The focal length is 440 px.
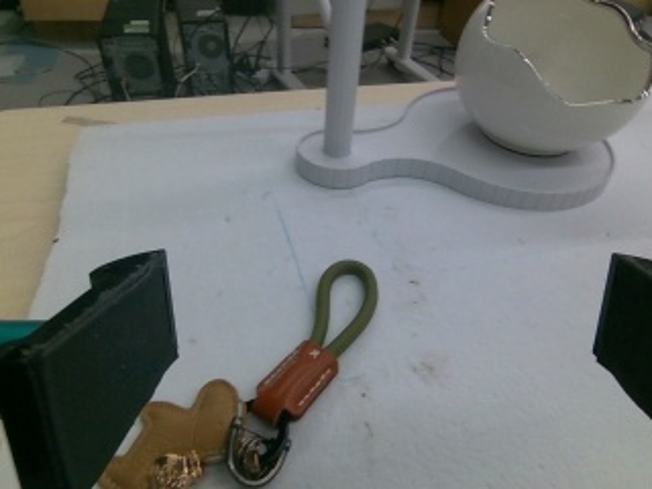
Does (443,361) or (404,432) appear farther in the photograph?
(443,361)

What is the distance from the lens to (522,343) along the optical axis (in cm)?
22.3

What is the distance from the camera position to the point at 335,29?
258mm

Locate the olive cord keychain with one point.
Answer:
(320,345)

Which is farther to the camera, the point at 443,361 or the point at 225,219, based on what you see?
the point at 225,219

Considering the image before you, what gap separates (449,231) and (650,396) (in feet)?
0.686

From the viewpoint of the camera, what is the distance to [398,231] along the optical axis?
0.280m

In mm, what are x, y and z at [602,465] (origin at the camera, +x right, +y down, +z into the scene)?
(116, 93, 181)

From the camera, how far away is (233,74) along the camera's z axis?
1.620 meters

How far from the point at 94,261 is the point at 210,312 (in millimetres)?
77

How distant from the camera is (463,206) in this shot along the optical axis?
303 millimetres

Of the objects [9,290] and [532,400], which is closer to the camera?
[532,400]

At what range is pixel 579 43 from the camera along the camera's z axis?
1.111ft

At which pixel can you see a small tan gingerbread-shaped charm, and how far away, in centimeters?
[180, 445], 17.4 centimeters

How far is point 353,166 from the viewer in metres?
0.306

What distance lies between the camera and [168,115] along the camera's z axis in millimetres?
409

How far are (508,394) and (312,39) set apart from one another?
7.653ft

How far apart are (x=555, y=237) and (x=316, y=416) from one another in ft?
0.646

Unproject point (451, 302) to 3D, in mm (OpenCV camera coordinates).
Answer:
(69, 32, 240)
